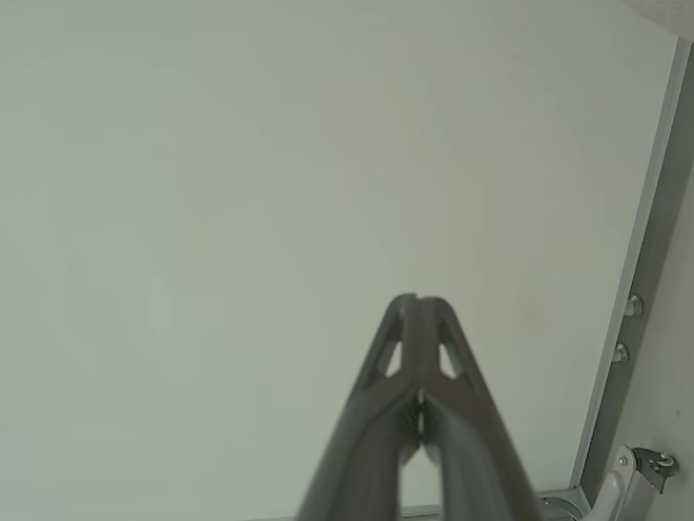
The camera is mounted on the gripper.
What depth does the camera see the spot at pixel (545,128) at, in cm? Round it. 63 cm
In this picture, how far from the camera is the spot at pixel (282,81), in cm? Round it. 61 cm
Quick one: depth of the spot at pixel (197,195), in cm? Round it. 66 cm
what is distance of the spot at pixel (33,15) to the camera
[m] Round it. 0.57 m
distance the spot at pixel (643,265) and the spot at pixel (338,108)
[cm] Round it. 55 cm
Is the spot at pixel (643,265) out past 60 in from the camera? no
